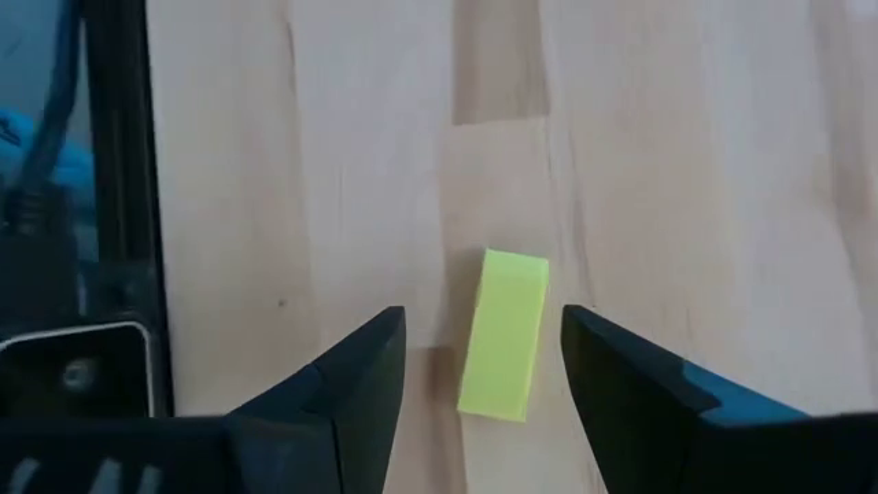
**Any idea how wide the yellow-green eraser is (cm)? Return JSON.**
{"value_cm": 2.0}

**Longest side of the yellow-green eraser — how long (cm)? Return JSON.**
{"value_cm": 5.0}

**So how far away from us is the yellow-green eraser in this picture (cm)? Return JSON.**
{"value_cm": 13.6}

